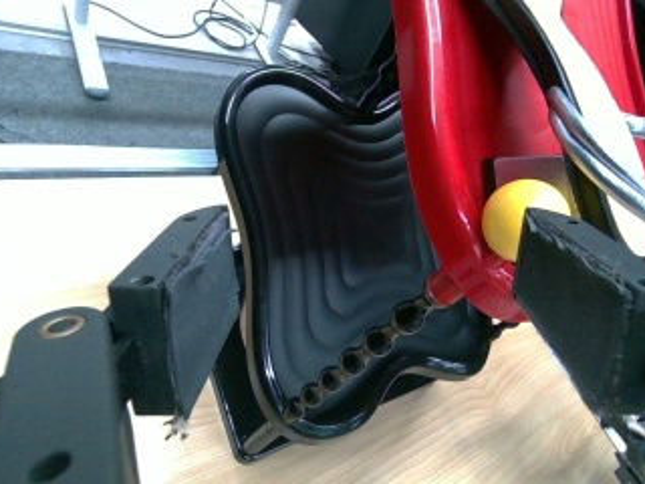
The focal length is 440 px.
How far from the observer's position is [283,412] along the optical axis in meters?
0.319

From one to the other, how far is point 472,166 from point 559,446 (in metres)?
0.547

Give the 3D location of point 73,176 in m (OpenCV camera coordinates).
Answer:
(-0.681, -0.180, 1.238)

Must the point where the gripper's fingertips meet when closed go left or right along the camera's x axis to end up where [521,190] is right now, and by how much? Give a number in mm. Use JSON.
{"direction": "right", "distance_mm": 57}

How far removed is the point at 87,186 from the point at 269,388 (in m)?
0.316

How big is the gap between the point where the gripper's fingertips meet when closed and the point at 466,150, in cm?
10.1

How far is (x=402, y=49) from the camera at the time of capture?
189 mm

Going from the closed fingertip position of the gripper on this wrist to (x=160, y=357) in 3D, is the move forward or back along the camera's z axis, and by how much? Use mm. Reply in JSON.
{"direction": "back", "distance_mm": 33}

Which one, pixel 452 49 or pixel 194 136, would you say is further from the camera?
pixel 194 136

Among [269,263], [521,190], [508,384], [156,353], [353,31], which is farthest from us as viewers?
[353,31]

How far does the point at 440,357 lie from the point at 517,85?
0.272 m

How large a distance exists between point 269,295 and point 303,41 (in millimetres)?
2165

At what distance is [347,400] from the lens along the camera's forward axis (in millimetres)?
352

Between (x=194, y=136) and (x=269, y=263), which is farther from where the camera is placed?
(x=194, y=136)

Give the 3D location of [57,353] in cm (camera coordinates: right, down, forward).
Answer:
(-3.8, 1.6, 6.5)

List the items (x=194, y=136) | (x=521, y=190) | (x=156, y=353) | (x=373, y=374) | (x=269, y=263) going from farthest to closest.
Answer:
(x=194, y=136) > (x=373, y=374) > (x=269, y=263) > (x=521, y=190) > (x=156, y=353)

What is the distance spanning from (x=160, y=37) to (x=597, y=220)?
1.919 meters

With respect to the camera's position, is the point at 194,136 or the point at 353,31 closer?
the point at 194,136

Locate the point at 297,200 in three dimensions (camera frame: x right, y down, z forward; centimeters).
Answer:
(-2.0, -3.4, 36.5)

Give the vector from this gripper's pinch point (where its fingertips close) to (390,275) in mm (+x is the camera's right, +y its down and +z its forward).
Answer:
(48, 30, 304)

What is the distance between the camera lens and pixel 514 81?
0.222m

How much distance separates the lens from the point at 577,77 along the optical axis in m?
0.174

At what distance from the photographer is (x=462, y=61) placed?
20.1cm

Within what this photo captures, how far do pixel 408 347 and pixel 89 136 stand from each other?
1.259 meters

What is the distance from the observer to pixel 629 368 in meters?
0.072

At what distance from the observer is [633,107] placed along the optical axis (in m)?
0.334

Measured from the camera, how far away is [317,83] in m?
0.389
